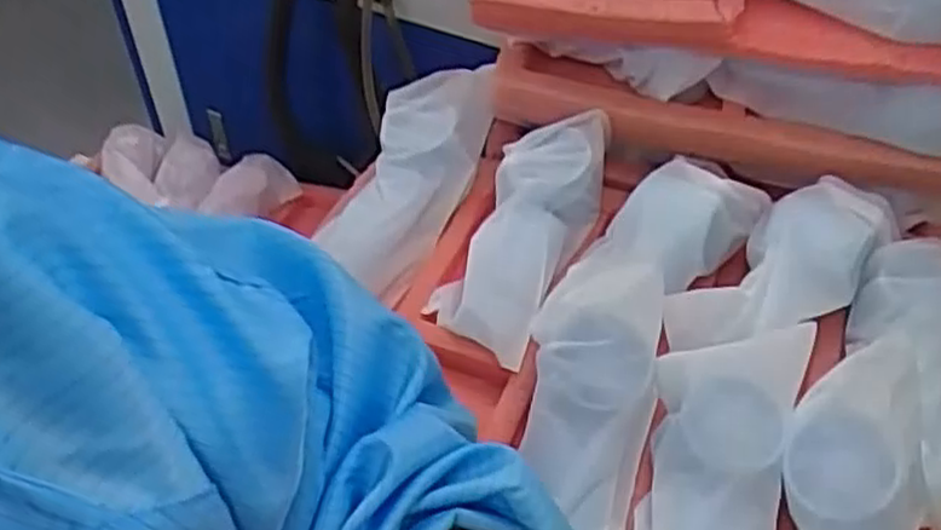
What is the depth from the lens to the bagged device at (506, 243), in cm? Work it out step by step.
Edges: (597, 110), (478, 343)
Actual size across the view ≈ 17.0 cm
Apparent size = √((597 − 478)² + (343 − 110)²) = 262 px
Focal length ≈ 890 px
Distance = focal length × actual size ÷ apparent size = 890 × 17.0 ÷ 262 = 57.7 cm
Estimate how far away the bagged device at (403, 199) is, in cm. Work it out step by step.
Edges: (489, 64), (368, 291)
Actual size across the view ≈ 17.8 cm
Apparent size = √((489 − 368)² + (291 − 64)²) = 257 px
Distance = focal length × actual size ÷ apparent size = 890 × 17.8 ÷ 257 = 61.6 cm
